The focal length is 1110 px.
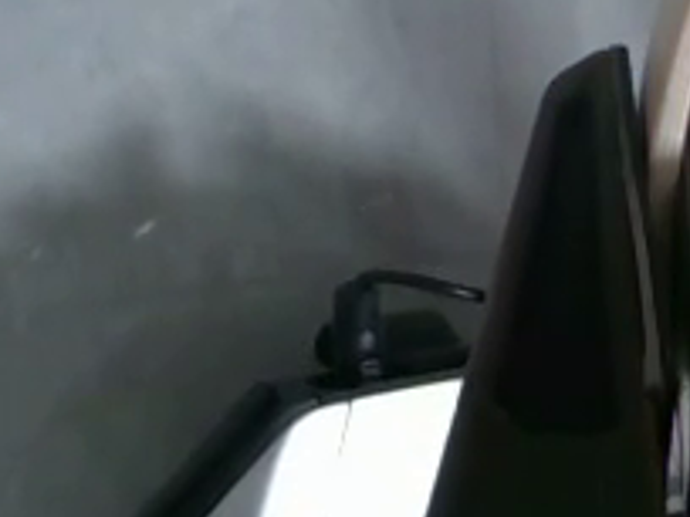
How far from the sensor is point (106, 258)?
28.07 inches

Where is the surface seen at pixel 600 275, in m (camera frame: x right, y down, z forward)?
(0.020, 0.001, 0.085)

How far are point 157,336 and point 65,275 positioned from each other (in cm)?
6.7

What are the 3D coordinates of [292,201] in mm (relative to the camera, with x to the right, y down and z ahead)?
(-32, -39, 743)

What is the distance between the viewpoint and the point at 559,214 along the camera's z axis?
0.09 meters

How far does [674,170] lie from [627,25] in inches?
29.29

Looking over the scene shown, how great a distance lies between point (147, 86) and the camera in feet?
2.30

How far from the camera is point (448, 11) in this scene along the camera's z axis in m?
0.76

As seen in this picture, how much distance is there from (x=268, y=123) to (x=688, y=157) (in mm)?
645

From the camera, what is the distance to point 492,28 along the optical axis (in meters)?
0.77

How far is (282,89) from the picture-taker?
728 mm

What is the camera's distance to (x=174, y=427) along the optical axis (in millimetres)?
741

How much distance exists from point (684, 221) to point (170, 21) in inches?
25.14

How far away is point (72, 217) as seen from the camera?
0.70m

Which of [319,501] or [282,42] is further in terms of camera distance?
[282,42]

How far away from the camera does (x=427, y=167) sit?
76.7 cm

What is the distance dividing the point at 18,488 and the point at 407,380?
301 millimetres

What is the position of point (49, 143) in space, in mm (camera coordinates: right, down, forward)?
(-170, -70, 691)

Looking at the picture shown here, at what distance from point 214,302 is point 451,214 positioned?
170mm
